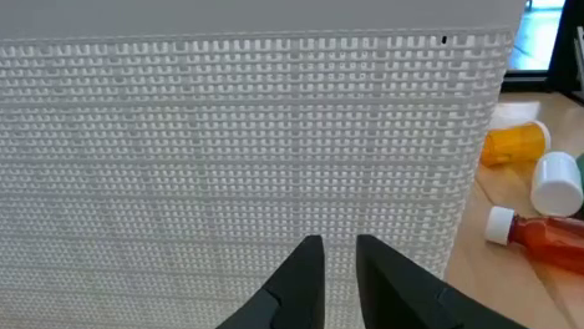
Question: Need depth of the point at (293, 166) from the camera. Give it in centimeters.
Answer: 17.4

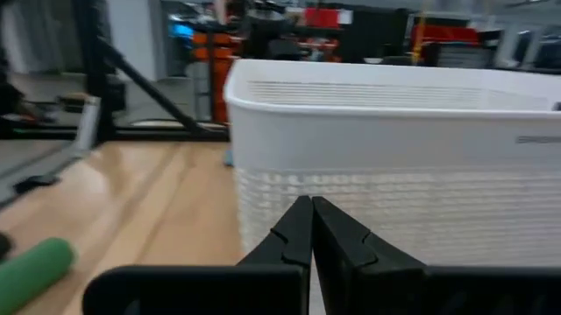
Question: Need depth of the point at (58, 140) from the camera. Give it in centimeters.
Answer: 66.9

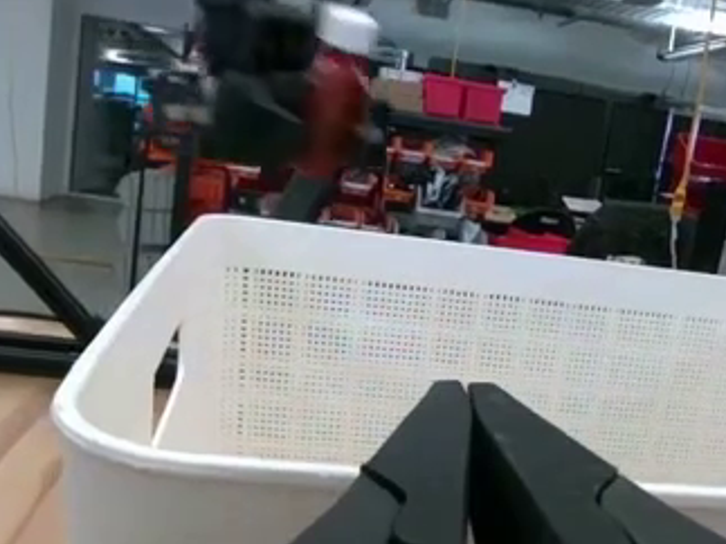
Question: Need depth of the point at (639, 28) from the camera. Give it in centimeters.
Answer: 471.9

